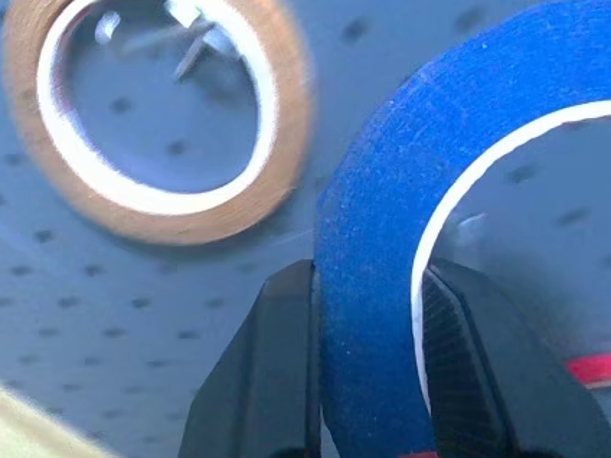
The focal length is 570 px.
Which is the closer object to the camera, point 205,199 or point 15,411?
point 205,199

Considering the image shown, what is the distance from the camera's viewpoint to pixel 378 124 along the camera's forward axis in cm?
9.4

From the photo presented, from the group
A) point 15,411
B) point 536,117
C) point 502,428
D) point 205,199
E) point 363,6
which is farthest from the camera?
point 15,411

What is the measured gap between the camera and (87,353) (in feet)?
0.867

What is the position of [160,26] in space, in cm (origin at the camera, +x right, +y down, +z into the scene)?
(-4.5, -6.3, 17.6)

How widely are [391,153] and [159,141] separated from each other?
0.123m

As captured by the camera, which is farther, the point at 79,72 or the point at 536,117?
the point at 79,72

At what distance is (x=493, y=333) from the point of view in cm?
7.3

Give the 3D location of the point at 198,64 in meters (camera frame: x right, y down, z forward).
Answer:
(-0.034, -0.053, 0.181)

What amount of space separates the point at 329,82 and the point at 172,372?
0.155m

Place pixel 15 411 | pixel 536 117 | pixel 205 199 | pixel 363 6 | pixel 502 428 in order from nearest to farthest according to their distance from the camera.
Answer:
1. pixel 502 428
2. pixel 536 117
3. pixel 363 6
4. pixel 205 199
5. pixel 15 411

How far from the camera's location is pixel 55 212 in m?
0.223

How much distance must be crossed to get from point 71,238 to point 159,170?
0.055 m

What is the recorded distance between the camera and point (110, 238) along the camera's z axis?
223mm

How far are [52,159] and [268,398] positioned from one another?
0.540 feet

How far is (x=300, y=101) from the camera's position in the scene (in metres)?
0.179

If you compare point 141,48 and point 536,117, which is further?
point 141,48

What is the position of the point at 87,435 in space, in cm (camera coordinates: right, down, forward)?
(-11.4, 10.8, 29.8)

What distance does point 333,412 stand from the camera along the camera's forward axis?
0.091 meters

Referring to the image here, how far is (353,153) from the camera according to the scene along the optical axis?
0.095m

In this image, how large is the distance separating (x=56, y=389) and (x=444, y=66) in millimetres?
261

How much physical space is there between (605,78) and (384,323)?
54 mm

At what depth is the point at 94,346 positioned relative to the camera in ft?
0.853
